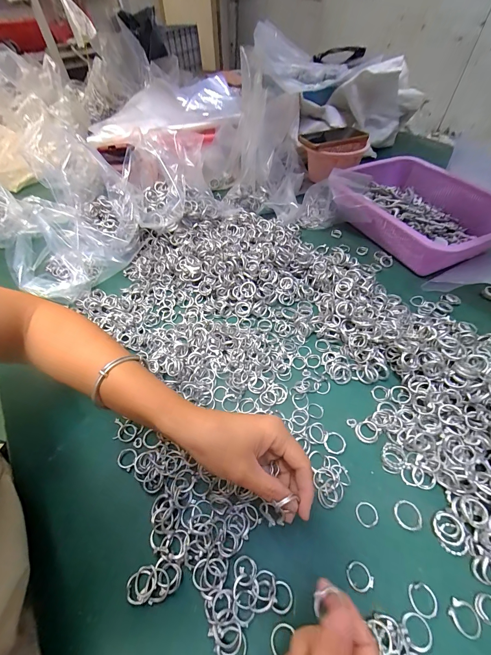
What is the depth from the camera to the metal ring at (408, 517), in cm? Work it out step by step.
Edges: (407, 500), (407, 530)
True span across the line of sight ≈ 2.9 cm
Span in pixels = 530 − 500 = 30 px
Focal length ≈ 280 px
Distance = focal length × true span / span in pixels = 280 × 2.9 / 30 = 27.1 cm
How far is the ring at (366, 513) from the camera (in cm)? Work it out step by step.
Edges: (367, 501), (367, 528)
True span across the line of sight ≈ 2.6 cm
Span in pixels = 528 − 501 = 27 px
Distance = focal length × true span / span in pixels = 280 × 2.6 / 27 = 27.0 cm
